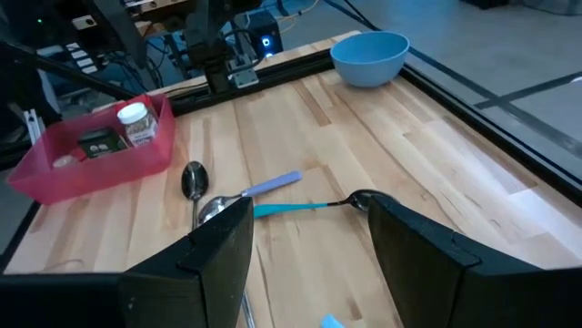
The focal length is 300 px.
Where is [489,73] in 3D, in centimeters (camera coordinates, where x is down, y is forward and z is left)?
(-63.2, 209.2, -142.7)

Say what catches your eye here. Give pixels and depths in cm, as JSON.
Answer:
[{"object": "white-capped jar", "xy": [135, 123], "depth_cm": 48.2}]

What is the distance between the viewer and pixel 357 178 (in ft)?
1.393

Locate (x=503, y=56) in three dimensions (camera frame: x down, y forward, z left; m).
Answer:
(-0.805, 2.230, -1.626)

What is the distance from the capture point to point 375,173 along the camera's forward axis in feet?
1.391

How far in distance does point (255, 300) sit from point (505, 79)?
2365 mm

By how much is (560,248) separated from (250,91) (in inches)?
22.93

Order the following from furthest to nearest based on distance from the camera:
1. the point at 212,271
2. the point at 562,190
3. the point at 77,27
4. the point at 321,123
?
the point at 321,123 > the point at 562,190 > the point at 77,27 > the point at 212,271

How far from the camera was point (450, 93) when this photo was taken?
0.500 metres

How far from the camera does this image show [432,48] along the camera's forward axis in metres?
2.545

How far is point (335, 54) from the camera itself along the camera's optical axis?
59.9 centimetres

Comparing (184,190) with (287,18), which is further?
(287,18)

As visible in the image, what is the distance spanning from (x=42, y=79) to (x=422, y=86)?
0.743 meters

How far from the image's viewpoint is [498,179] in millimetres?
375

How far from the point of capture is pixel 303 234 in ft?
1.216

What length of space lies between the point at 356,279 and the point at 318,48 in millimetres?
620

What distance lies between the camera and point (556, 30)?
7.703ft

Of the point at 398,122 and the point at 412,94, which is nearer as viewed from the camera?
the point at 398,122
